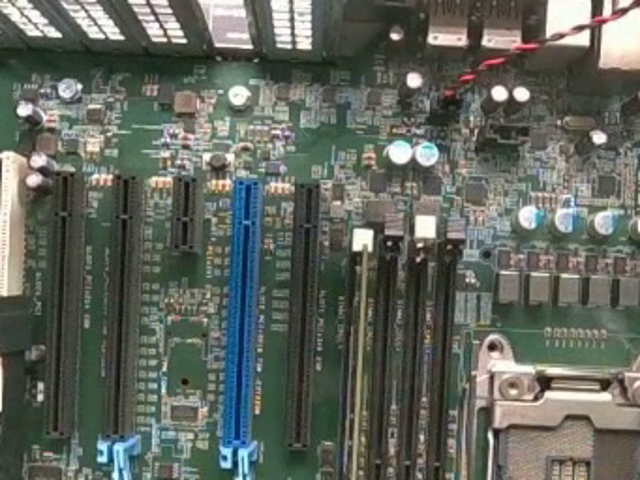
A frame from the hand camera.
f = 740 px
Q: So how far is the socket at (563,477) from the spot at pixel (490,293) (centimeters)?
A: 7.0
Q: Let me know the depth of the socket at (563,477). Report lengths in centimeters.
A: 25.5
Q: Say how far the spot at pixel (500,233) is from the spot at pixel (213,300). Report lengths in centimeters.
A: 10.4
